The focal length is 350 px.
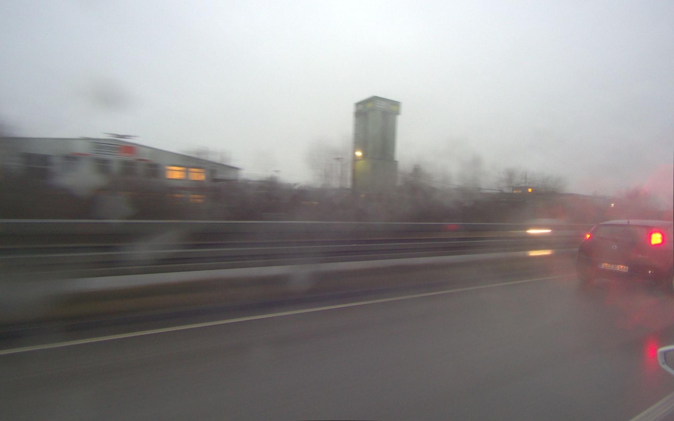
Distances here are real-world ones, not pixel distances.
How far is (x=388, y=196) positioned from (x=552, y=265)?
70.3ft

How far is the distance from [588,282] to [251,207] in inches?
689

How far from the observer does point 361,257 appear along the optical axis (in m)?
6.70

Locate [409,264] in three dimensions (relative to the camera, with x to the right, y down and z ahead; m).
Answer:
(1.71, 1.20, 8.45)

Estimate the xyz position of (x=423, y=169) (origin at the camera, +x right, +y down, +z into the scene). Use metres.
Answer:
(6.91, -3.45, 28.36)

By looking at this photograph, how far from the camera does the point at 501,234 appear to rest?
10332 millimetres

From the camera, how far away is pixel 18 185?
16.4 meters

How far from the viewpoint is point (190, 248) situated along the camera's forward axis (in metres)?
5.33

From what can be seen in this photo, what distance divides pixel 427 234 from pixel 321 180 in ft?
53.4

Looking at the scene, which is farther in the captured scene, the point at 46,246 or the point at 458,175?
the point at 458,175

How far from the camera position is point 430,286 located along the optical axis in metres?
7.19

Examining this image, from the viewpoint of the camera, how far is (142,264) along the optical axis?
494cm

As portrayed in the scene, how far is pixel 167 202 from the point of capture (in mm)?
17963

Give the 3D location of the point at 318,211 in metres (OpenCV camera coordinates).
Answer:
(-1.33, -0.10, 22.48)

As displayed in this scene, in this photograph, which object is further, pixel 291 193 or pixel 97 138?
pixel 97 138

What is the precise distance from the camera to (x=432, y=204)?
2962 cm

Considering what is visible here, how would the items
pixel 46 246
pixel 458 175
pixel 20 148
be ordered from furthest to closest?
1. pixel 458 175
2. pixel 20 148
3. pixel 46 246

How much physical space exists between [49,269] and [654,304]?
902 centimetres

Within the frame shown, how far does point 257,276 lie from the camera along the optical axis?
657 centimetres

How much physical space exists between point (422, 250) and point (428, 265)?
1.74 feet

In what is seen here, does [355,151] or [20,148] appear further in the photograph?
[355,151]

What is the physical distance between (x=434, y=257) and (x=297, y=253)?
4073 millimetres

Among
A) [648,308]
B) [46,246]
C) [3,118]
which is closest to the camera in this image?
[46,246]
